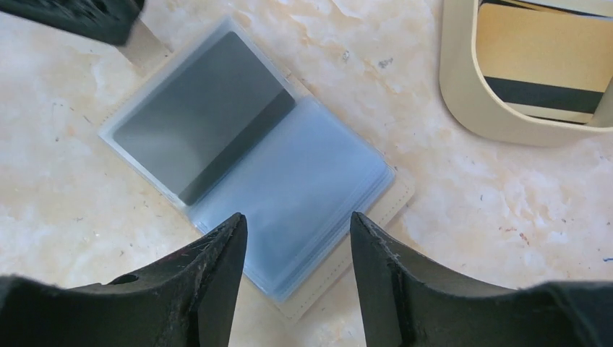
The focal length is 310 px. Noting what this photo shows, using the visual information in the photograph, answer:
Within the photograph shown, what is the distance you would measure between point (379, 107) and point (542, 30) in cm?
9.9

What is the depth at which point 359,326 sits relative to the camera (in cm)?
17.3

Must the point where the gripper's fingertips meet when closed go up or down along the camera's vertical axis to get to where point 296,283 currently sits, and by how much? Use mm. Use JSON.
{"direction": "down", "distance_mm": 37}

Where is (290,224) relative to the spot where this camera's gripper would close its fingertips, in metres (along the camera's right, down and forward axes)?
(-0.005, 0.006, 0.020)

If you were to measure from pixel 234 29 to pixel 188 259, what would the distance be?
0.149 m

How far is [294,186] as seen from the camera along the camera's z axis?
0.565ft

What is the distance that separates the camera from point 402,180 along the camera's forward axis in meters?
0.187

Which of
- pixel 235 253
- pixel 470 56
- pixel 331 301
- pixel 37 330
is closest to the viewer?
pixel 37 330

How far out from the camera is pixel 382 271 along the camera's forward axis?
0.091m

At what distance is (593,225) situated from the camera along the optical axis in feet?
0.627

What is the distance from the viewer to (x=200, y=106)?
175mm

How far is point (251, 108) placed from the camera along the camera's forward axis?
0.178 m

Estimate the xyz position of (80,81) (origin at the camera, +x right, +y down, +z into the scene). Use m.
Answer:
(-0.135, -0.056, 0.184)

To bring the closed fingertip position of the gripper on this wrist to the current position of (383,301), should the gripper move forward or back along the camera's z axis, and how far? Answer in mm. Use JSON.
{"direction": "back", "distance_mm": 59}

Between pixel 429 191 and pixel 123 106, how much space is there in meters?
0.186

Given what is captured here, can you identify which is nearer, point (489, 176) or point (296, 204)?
point (296, 204)

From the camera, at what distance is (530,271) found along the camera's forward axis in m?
0.184

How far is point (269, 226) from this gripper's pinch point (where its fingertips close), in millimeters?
26

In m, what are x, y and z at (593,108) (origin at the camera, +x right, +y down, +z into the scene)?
(0.174, -0.041, 0.188)

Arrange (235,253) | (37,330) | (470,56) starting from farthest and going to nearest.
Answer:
(470,56) → (235,253) → (37,330)

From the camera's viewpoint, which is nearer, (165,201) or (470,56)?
(470,56)

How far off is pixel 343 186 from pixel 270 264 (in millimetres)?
57

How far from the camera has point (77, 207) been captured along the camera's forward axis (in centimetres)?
17.3

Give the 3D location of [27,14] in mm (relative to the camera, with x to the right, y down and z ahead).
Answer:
(-67, -39, 74)

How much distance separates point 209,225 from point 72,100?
0.112 meters

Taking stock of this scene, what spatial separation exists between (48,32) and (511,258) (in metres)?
0.310
